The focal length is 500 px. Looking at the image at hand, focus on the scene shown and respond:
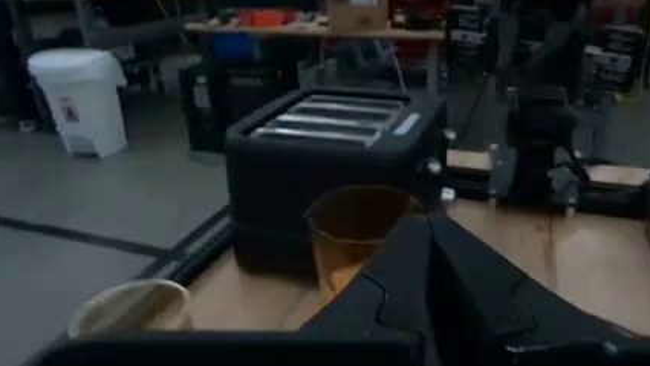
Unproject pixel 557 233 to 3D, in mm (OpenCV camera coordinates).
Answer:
(304, 67, 619)

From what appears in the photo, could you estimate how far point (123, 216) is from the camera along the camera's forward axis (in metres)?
2.512

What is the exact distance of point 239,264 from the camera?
603mm

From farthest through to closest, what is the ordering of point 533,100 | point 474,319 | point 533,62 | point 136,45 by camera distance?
point 136,45, point 533,100, point 533,62, point 474,319

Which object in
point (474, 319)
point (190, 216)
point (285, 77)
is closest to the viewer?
point (474, 319)

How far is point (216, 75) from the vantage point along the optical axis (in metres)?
3.020

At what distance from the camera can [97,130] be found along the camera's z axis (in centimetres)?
317.1

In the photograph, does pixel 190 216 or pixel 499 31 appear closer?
pixel 499 31

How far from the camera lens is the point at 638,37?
43.2 cm

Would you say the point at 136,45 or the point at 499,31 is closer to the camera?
the point at 499,31

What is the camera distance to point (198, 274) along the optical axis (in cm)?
60.0

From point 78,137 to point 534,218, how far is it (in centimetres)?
312.0

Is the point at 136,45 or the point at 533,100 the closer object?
the point at 533,100

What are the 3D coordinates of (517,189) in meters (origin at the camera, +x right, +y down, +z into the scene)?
(0.277, 0.009, 0.685)

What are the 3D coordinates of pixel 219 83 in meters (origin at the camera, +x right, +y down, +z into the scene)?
(-0.619, -0.596, 3.027)

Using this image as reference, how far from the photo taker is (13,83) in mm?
3627

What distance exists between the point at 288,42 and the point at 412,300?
131.44 inches

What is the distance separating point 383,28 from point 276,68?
2.482 feet

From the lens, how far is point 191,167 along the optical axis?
9.851 feet

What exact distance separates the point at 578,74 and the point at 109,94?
312.8 centimetres

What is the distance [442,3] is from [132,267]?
218.8 centimetres

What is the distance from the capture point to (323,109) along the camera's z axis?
2.082ft

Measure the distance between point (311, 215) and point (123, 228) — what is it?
2215 millimetres
